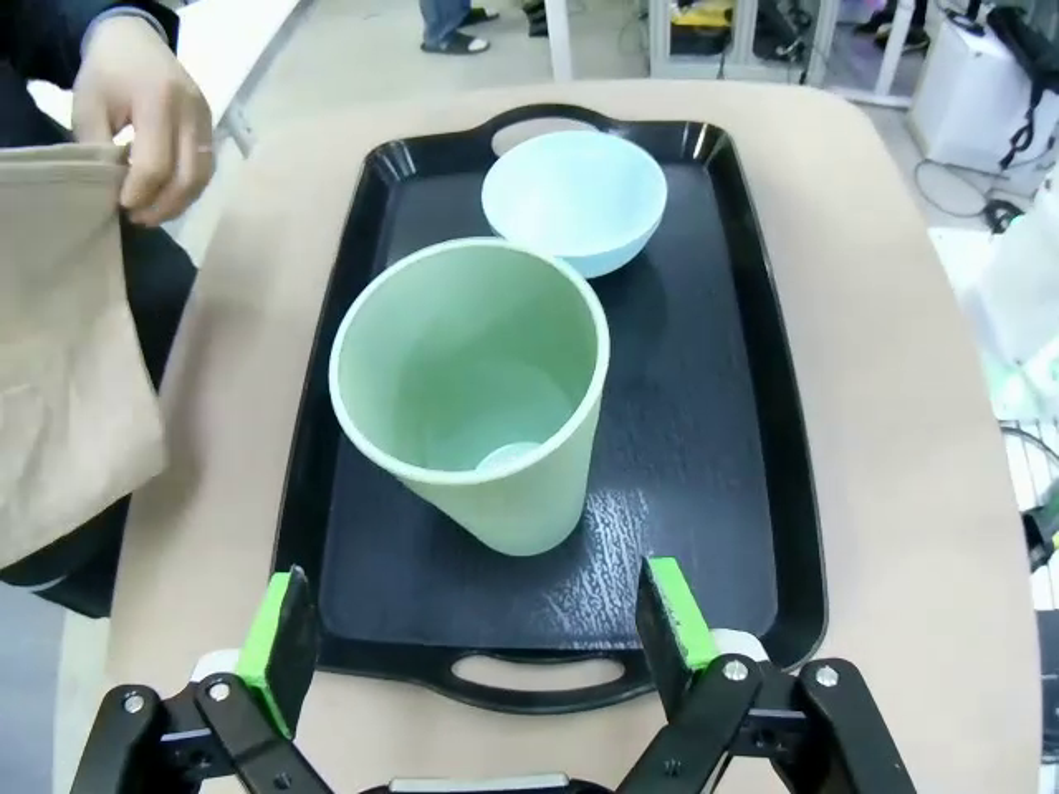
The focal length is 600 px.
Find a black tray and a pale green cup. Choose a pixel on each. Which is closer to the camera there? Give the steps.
Black tray: pixel (704, 382), depth ≈ 34.6 cm
Pale green cup: pixel (472, 389), depth ≈ 27.5 cm
Depths: 27.5 < 34.6
Answer: pale green cup
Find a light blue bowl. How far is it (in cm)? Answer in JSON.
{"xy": [576, 199], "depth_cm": 37.7}
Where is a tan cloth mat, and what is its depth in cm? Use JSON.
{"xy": [60, 331], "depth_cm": 25.3}
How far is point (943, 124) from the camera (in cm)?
141.5
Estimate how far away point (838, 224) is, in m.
0.393
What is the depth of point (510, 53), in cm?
204.6
